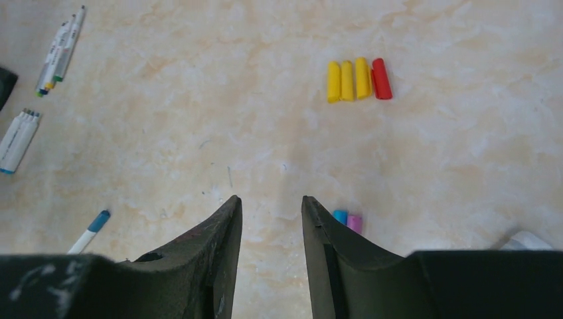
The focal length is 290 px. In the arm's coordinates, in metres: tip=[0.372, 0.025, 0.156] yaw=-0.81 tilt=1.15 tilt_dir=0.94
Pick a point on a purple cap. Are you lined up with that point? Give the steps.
Purple cap: at (354, 219)
Going straight down, the gripper lands at: (327, 216)
Error right in the image ≈ 0.026 m
Error up in the image ≈ -0.004 m
Image right, in the arm's axes = (cos(yaw), sin(yaw)) = (cos(-0.81), sin(-0.81)) = (0.689, -0.724)
Image up, in the arm's axes = (-sin(yaw), cos(yaw)) = (0.724, 0.689)
Move = error right × image right + error up × image up = 0.026 × (0.689, -0.724) + (-0.004) × (0.724, 0.689) = (0.015, -0.022) m
New position = tip + move = (0.372, 0.025) + (0.015, -0.022) = (0.387, 0.003) m
Length of the move = √(0.015² + (-0.022)²) = 0.027 m
Lined up (within 0.02 m)? 0.027 ≥ 0.02, so no
